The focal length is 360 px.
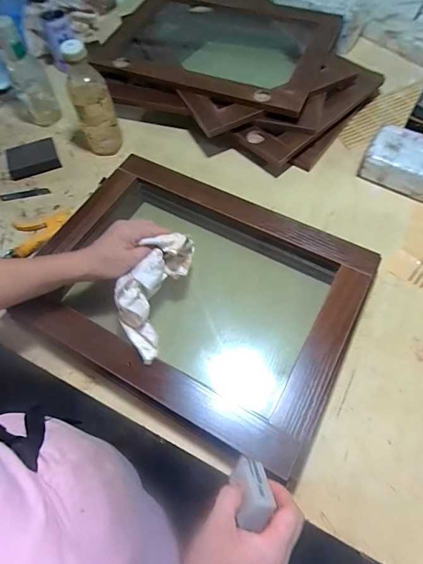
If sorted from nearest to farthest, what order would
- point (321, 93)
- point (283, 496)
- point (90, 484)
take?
point (283, 496), point (90, 484), point (321, 93)

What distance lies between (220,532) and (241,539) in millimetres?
19

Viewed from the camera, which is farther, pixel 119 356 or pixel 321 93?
pixel 321 93

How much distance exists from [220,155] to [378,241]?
36.5 centimetres

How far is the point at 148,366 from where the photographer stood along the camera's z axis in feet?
1.573

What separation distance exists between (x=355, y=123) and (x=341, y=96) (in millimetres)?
69

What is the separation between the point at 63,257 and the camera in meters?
0.490

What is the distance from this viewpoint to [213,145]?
2.517 feet

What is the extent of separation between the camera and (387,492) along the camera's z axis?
0.451 meters

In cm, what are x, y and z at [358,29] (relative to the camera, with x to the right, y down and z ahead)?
(35.3, -60.4, 85.8)

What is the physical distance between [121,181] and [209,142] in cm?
21.4

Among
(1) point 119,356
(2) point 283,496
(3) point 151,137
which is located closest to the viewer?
(2) point 283,496

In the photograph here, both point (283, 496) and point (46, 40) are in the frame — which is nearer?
point (283, 496)

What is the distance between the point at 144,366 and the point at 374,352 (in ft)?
1.107

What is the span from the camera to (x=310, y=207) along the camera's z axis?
68.2cm

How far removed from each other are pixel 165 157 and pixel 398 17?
0.684 m

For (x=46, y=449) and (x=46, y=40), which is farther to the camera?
(x=46, y=40)

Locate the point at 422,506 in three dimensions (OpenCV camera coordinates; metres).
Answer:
(0.260, 0.278, 0.443)

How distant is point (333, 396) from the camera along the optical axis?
506 millimetres

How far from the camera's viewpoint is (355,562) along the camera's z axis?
3.834ft

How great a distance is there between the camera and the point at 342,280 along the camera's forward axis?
1.748 feet

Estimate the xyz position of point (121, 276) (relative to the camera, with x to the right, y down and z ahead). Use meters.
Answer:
(-0.128, -0.008, 0.510)

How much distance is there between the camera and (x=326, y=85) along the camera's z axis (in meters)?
0.721
